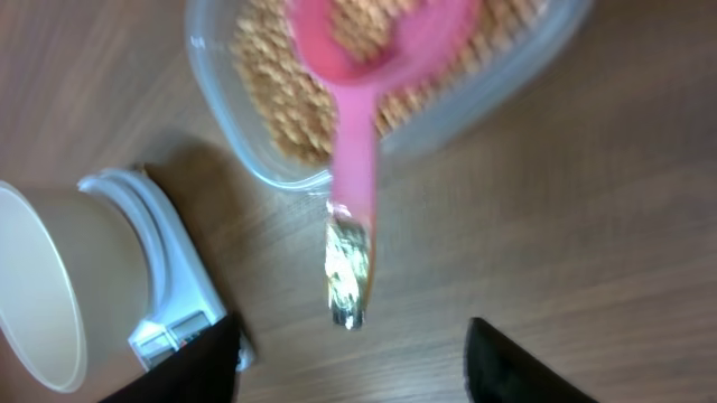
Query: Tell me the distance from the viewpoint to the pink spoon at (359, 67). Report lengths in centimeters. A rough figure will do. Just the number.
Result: 15
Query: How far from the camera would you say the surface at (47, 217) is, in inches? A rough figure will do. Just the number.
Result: 9
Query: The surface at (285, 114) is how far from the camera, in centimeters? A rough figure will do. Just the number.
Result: 18
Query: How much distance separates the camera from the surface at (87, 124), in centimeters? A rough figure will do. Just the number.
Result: 38
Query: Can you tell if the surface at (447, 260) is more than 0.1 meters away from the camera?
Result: Yep
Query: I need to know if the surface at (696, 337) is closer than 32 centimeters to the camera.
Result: Yep
